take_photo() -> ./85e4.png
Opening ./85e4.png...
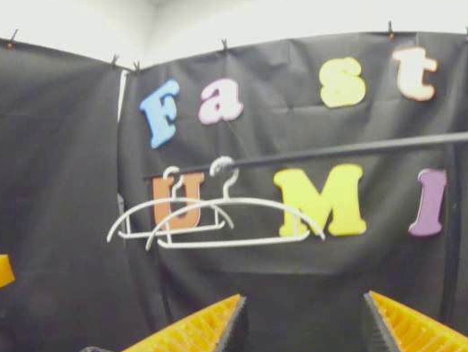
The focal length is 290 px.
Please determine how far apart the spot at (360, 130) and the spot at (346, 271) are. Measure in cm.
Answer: roughly 60 centimeters
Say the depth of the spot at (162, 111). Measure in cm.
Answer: roughly 130 centimeters
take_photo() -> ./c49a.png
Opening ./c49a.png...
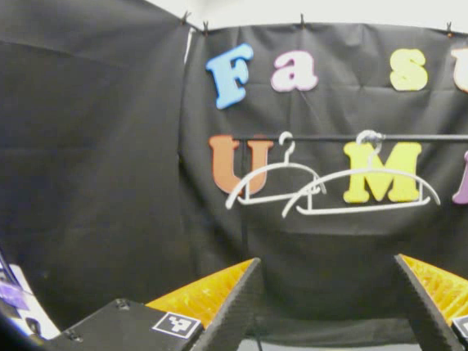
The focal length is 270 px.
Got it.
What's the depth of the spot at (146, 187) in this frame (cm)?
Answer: roughly 116 centimeters
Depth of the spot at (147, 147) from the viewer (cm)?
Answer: roughly 117 centimeters
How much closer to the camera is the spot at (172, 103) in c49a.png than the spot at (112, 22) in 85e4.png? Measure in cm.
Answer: 46 centimeters
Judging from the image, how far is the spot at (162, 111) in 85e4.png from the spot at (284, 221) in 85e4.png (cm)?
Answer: roughly 80 centimeters
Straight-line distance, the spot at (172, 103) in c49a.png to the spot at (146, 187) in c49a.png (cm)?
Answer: roughly 48 centimeters
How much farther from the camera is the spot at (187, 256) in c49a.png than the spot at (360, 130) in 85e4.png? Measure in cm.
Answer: 32 centimeters
